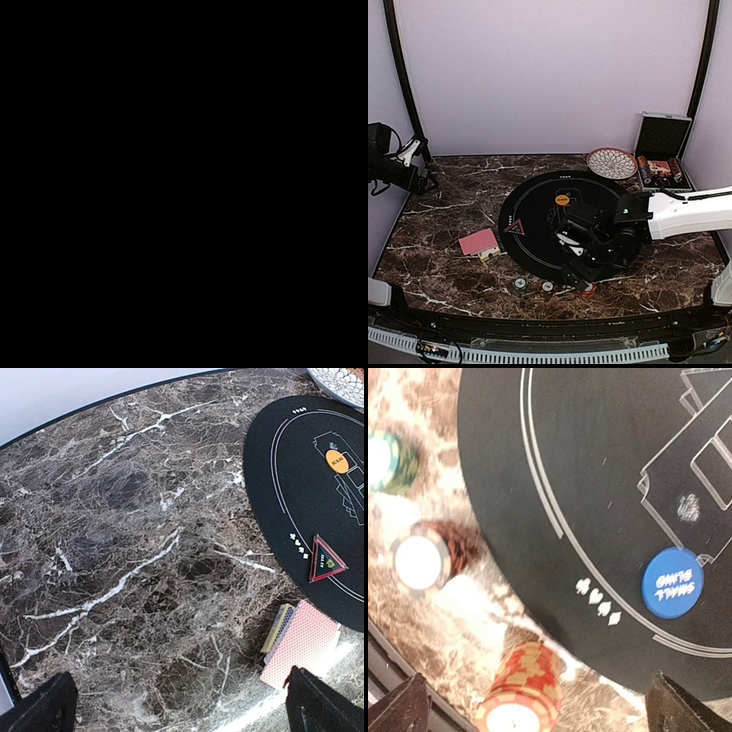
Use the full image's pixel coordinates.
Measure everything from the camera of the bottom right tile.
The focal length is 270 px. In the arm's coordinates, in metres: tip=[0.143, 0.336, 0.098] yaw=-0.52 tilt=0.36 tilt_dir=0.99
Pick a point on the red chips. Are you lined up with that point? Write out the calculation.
Red chips: pixel (521, 699)
Where the gripper would land: (535, 623)
Error right in the image ≈ -0.008 m
Error up in the image ≈ -0.020 m
Image right, in the arm's axes = (cos(yaw), sin(yaw)) = (cos(-0.52), sin(-0.52)) = (0.868, -0.497)
Image up, in the arm's axes = (-sin(yaw), cos(yaw)) = (0.497, 0.868)
Move = error right * image right + error up * image up = -0.008 * (0.868, -0.497) + (-0.020) * (0.497, 0.868) = (-0.017, -0.013) m
Target = tip + move = (0.143, 0.336) + (-0.017, -0.013) = (0.126, 0.323) m
Distance to move = sqrt((-0.017)^2 + (-0.013)^2) = 0.021 m
Lined up (within 0.02 m)? 0.021 >= 0.02, so no
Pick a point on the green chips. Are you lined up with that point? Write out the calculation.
Green chips: pixel (383, 461)
Where the gripper would land: (535, 623)
Error right in the image ≈ -0.091 m
Error up in the image ≈ 0.107 m
Image right, in the arm's axes = (cos(yaw), sin(yaw)) = (cos(-0.52), sin(-0.52)) = (0.868, -0.497)
Image up, in the arm's axes = (-sin(yaw), cos(yaw)) = (0.497, 0.868)
Move = error right * image right + error up * image up = -0.091 * (0.868, -0.497) + 0.107 * (0.497, 0.868) = (-0.026, 0.138) m
Target = tip + move = (0.143, 0.336) + (-0.026, 0.138) = (0.117, 0.474) m
Distance to move = sqrt((-0.026)^2 + 0.138^2) = 0.140 m
Lined up (within 0.02 m)? 0.140 >= 0.02, so no
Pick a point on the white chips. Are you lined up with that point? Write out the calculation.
White chips: pixel (422, 561)
Where the gripper would land: (535, 623)
Error right in the image ≈ -0.061 m
Error up in the image ≈ 0.047 m
Image right, in the arm's axes = (cos(yaw), sin(yaw)) = (cos(-0.52), sin(-0.52)) = (0.868, -0.497)
Image up, in the arm's axes = (-sin(yaw), cos(yaw)) = (0.497, 0.868)
Move = error right * image right + error up * image up = -0.061 * (0.868, -0.497) + 0.047 * (0.497, 0.868) = (-0.030, 0.071) m
Target = tip + move = (0.143, 0.336) + (-0.030, 0.071) = (0.113, 0.407) m
Distance to move = sqrt((-0.030)^2 + 0.071^2) = 0.077 m
Lined up (within 0.02 m)? 0.077 >= 0.02, so no
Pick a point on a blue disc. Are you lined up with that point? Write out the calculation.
Blue disc: pixel (672, 582)
Where the gripper would land: (535, 623)
Error right in the image ≈ 0.094 m
Error up in the image ≈ 0.027 m
Image right, in the arm's axes = (cos(yaw), sin(yaw)) = (cos(-0.52), sin(-0.52)) = (0.868, -0.497)
Image up, in the arm's axes = (-sin(yaw), cos(yaw)) = (0.497, 0.868)
Move = error right * image right + error up * image up = 0.094 * (0.868, -0.497) + 0.027 * (0.497, 0.868) = (0.095, -0.023) m
Target = tip + move = (0.143, 0.336) + (0.095, -0.023) = (0.238, 0.313) m
Distance to move = sqrt(0.095^2 + (-0.023)^2) = 0.098 m
Lined up (within 0.02 m)? 0.098 >= 0.02, so no
